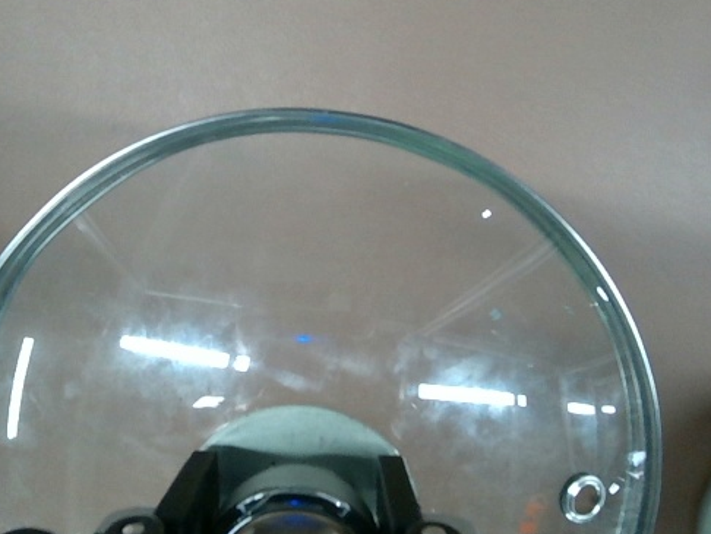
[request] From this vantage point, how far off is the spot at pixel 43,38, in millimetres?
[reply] Around 408 millimetres.
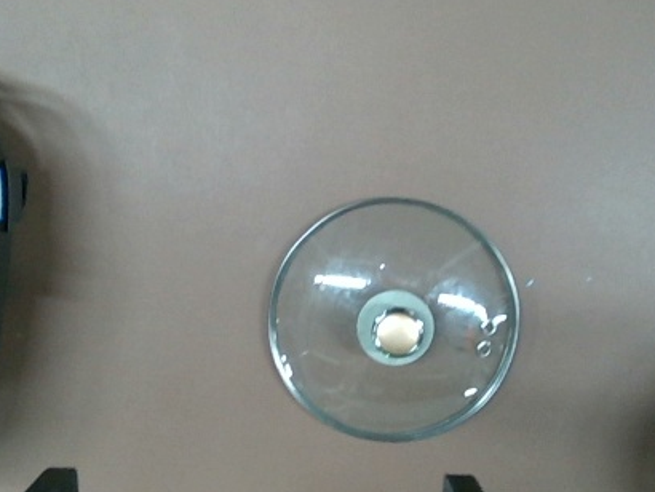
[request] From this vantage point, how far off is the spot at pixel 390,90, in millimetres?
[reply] Around 593 millimetres.
